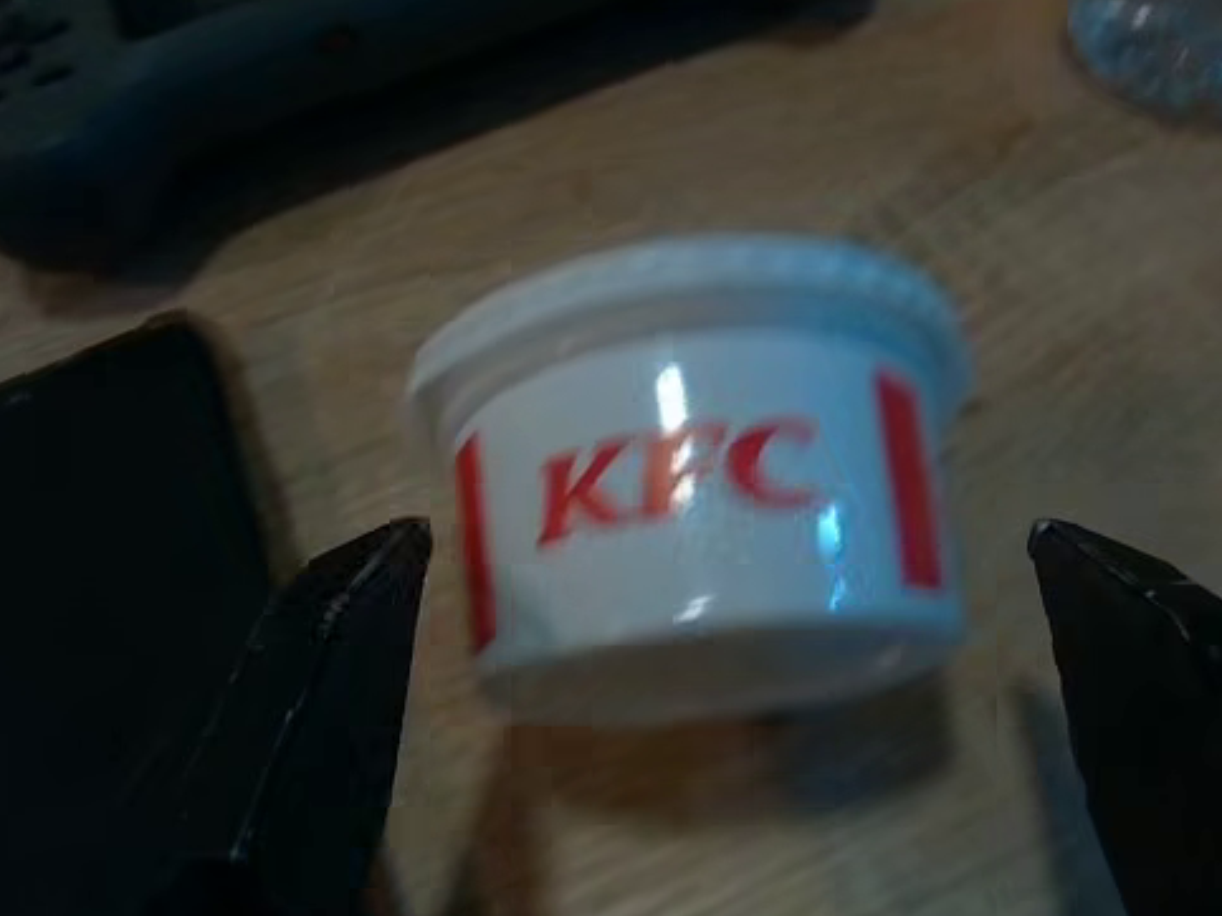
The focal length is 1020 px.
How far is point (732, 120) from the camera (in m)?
0.220
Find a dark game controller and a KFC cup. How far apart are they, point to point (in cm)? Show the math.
Dark game controller: at (102, 74), depth ~ 18.1 cm
KFC cup: at (691, 428), depth ~ 9.9 cm
Difference in the image plane ~ 12.4 cm
Depth difference = 18.1 - 9.9 = 8.2 cm
Straight-line distance = sqrt(difference in the image plane**2 + depth difference**2) = sqrt(12.4**2 + 8.2**2) = 14.9 cm
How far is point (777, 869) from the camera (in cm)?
12.7
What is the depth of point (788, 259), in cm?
10.6
